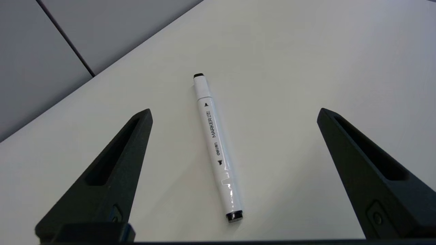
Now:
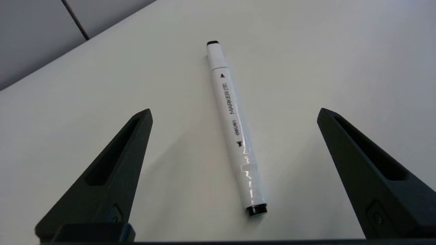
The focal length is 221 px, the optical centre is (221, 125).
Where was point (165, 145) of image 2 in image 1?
[160, 165]
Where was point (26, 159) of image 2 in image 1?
[46, 182]
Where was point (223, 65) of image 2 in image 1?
[207, 95]
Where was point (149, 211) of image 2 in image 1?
[149, 221]
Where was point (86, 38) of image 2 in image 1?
[92, 75]
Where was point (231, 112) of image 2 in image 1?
[213, 136]
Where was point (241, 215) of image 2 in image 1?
[222, 220]
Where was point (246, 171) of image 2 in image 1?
[228, 184]
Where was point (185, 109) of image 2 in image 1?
[176, 134]
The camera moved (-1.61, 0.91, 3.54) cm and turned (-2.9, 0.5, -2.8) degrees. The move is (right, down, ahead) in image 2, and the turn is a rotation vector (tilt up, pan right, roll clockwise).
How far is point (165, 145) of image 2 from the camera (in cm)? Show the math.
In image 1: (160, 165)
Lens distortion: small
Corrected for the turn = (160, 165) rotated by (2.9, -0.5, 2.8) degrees = (157, 151)
Disparity in x = 157 - 165 = -8 px, too small to triangulate
Estimated depth: about 16.7 cm
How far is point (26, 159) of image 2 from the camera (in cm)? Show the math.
In image 1: (46, 182)
Lens distortion: small
Corrected for the turn = (46, 182) rotated by (2.9, -0.5, 2.8) degrees = (42, 162)
Disparity in x = 42 - 26 = 16 px
Pixels from centre = 42 - 221 = -179 px
Depth = (focal length * move right - pixels from centre * move ahead) / disparity = (221 * (-1.61) - (-179) * 3.54) / 16 = (-355.81 - (-633.66)) / 16 = 277.85 / 16 = 17.4 cm
